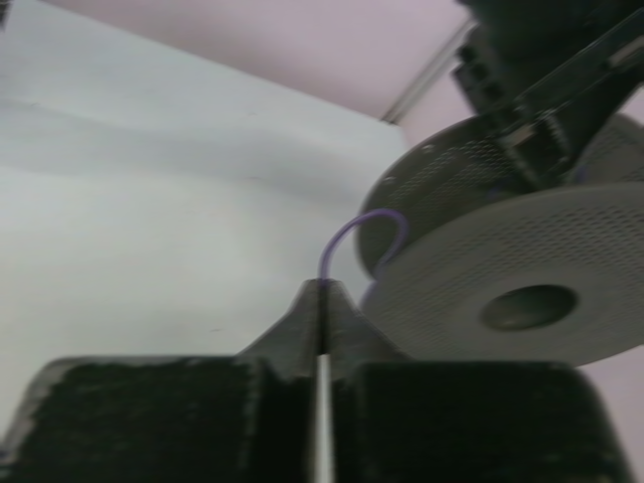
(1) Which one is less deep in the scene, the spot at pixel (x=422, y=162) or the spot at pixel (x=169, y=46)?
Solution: the spot at pixel (x=422, y=162)
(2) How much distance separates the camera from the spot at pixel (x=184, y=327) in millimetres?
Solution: 405 mm
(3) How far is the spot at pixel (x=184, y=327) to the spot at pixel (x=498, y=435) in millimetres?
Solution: 413 mm
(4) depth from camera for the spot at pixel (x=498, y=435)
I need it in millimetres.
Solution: 31 mm
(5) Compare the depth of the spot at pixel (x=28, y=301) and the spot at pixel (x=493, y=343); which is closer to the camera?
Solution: the spot at pixel (x=493, y=343)
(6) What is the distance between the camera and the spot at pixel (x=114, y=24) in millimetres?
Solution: 642 mm
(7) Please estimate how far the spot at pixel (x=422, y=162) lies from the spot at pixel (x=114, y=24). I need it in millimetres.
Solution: 651 mm
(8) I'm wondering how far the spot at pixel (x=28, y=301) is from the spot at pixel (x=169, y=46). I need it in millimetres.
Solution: 452 mm
